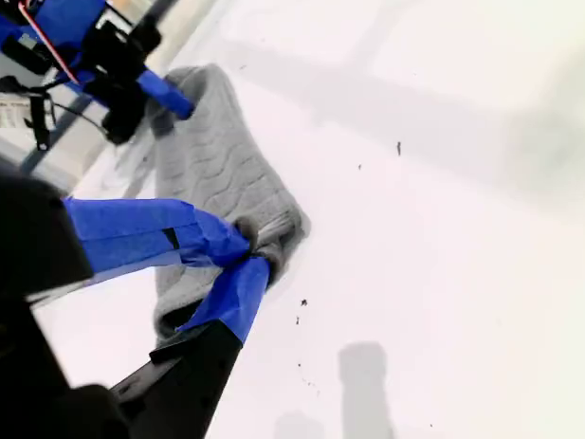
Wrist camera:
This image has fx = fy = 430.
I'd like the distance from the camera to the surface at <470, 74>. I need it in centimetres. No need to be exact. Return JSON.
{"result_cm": 19}
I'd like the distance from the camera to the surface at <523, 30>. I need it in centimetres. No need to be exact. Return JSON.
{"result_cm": 18}
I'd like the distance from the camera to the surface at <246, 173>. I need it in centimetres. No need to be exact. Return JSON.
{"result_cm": 28}
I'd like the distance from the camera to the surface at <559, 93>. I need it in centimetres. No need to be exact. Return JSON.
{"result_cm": 16}
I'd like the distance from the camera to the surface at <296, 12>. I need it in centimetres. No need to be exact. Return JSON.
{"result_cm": 36}
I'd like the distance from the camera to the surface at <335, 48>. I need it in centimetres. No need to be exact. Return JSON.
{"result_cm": 29}
